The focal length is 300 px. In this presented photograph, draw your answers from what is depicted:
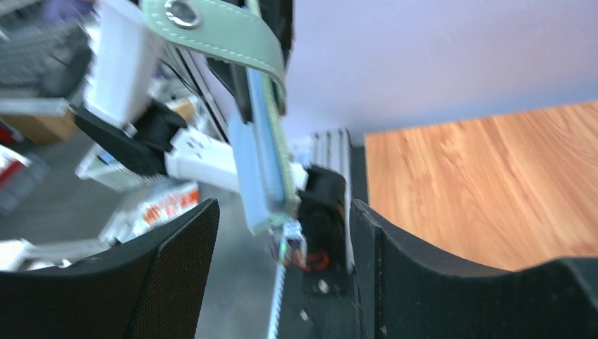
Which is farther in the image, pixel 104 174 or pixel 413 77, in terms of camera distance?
pixel 104 174

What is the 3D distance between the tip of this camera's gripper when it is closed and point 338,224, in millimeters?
303

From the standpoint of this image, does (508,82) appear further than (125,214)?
No

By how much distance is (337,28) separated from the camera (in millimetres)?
578

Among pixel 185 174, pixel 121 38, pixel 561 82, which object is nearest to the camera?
pixel 121 38

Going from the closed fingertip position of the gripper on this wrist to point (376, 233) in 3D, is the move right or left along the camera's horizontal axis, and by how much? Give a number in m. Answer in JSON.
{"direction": "right", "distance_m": 0.033}

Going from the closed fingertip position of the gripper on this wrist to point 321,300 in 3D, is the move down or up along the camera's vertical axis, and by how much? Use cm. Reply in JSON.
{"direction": "down", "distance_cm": 18.0}

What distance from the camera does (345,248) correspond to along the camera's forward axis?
50.2 cm

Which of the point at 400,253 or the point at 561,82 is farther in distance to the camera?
the point at 561,82

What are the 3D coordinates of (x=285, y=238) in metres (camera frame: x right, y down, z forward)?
(-0.019, 0.129, 0.557)

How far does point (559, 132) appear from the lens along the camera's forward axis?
0.56m

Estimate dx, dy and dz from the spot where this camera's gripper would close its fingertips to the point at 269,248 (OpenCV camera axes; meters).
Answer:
(-0.044, 0.129, 0.406)

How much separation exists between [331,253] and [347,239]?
40 mm

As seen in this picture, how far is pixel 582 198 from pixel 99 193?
109.97 inches

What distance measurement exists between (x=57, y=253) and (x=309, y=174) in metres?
0.63

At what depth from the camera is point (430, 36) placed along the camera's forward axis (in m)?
0.57

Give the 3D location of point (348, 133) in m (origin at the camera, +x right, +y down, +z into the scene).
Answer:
(0.129, -0.085, 0.744)

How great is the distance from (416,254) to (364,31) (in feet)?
1.91

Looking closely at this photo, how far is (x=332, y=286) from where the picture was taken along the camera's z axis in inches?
18.23

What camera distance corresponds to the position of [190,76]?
654 mm

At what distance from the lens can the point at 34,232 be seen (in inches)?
89.31

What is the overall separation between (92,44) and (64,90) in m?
0.10

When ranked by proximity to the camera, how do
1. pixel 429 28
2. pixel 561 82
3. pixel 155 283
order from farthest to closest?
pixel 561 82 → pixel 429 28 → pixel 155 283

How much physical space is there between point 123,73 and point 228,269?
0.36m

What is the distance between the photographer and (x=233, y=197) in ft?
2.24

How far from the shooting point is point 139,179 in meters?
0.80

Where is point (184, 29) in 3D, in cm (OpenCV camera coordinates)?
(-3.3, -4.1, 8.9)
